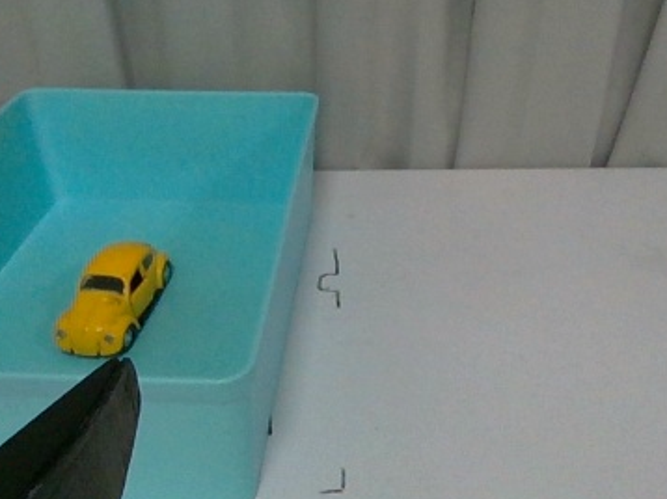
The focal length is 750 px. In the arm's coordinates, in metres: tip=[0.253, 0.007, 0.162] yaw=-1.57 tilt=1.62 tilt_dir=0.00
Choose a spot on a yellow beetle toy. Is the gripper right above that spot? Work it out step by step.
Yellow beetle toy: at (114, 295)
Going straight down, the gripper lands: below the picture
Error right in the picture ~ -0.150 m
Error up in the picture ~ 0.291 m
Picture right, in the arm's axes = (cos(yaw), sin(yaw)) = (cos(-1.57), sin(-1.57)) = (0.001, -1.000)
Picture up, in the arm's axes = (-sin(yaw), cos(yaw)) = (1.000, 0.001)
Move = error right * picture right + error up * picture up = -0.150 * (0.001, -1.000) + 0.291 * (1.000, 0.001) = (0.291, 0.150) m
Goal = tip + move = (0.253, 0.007) + (0.291, 0.150) = (0.544, 0.157) m
Distance to move = sqrt(0.291**2 + 0.150**2) = 0.327 m
Lined up (within 0.02 m)? 0.327 >= 0.02, so no
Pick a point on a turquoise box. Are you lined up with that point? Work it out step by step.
Turquoise box: at (213, 406)
Going straight down, the gripper lands: below the picture
Error right in the picture ~ -0.068 m
Error up in the picture ~ 0.166 m
Picture right, in the arm's axes = (cos(yaw), sin(yaw)) = (cos(-1.57), sin(-1.57)) = (0.001, -1.000)
Picture up, in the arm's axes = (-sin(yaw), cos(yaw)) = (1.000, 0.001)
Move = error right * picture right + error up * picture up = -0.068 * (0.001, -1.000) + 0.166 * (1.000, 0.001) = (0.166, 0.068) m
Goal = tip + move = (0.253, 0.007) + (0.166, 0.068) = (0.419, 0.075) m
Distance to move = sqrt(0.166**2 + 0.068**2) = 0.179 m
Lined up (within 0.02 m)? 0.179 >= 0.02, so no
